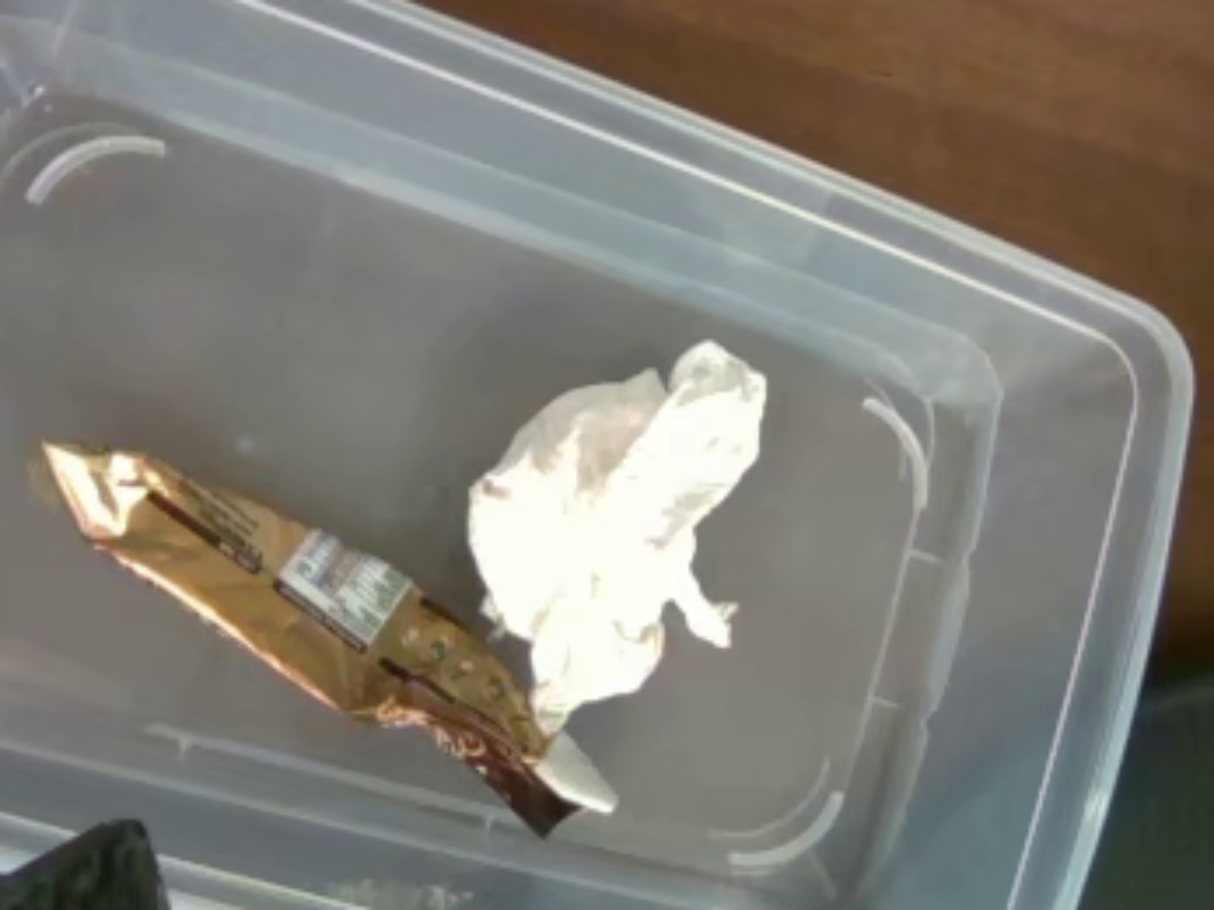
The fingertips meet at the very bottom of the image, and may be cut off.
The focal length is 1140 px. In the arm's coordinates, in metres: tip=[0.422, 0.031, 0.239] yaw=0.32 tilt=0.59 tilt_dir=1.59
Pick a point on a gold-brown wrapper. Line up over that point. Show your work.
Gold-brown wrapper: pixel (299, 596)
Where the gripper would land: (559, 682)
Gap right in the picture: about -0.067 m
Gap up in the picture: about 0.022 m
Picture right, in the arm's axes = (cos(yaw), sin(yaw)) = (cos(0.32), sin(0.32)) = (0.949, 0.315)
Picture up, in the arm's axes = (-sin(yaw), cos(yaw)) = (-0.315, 0.949)
Move = gap right * picture right + gap up * picture up = -0.067 * (0.949, 0.315) + 0.022 * (-0.315, 0.949) = (-0.071, 0.000) m
New position = tip + move = (0.422, 0.031) + (-0.071, 0.000) = (0.351, 0.031) m
Length of the move = sqrt((-0.071)^2 + 0.000^2) = 0.071 m
Lined up already (within 0.02 m)? 0.071 >= 0.02, so no
